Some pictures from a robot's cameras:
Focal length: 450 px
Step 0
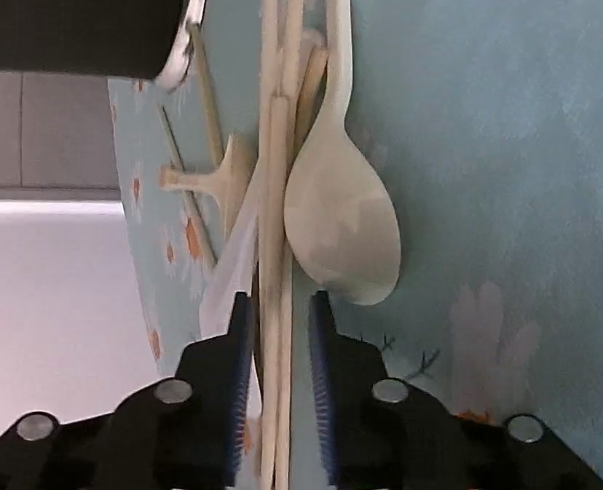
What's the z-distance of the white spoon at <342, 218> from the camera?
10.0 cm.
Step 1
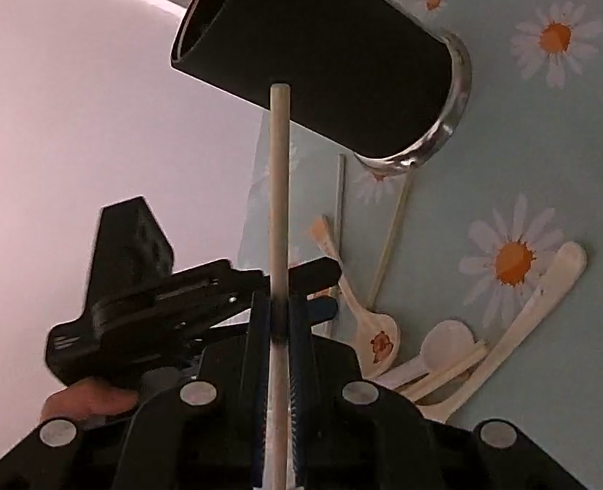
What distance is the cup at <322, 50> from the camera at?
22.1 cm.
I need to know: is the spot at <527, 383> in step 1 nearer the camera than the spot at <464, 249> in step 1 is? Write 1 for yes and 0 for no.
1
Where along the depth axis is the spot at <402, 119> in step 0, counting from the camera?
9.9 cm.
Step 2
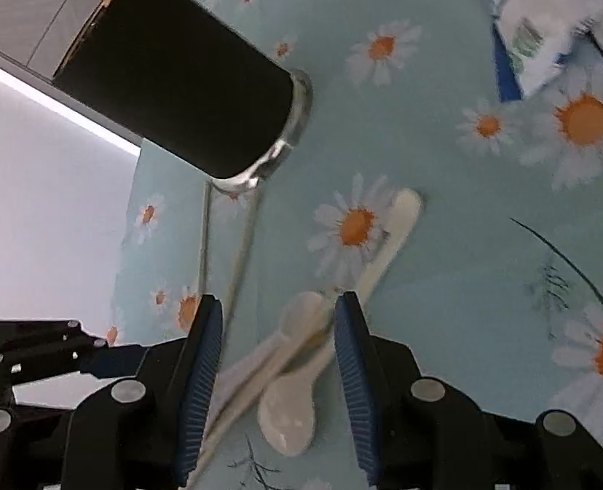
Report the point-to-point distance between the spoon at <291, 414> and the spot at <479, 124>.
17.9 cm.
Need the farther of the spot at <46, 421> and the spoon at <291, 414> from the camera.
The spoon at <291, 414>.
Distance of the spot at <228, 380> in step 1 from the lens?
9.2 cm.
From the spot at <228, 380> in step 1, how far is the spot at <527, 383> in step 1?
16.5 cm.
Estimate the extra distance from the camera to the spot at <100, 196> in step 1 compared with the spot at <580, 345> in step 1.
123.0 cm.
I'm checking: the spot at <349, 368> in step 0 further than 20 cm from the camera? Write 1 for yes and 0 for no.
0
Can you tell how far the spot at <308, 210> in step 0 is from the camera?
10.7 cm.
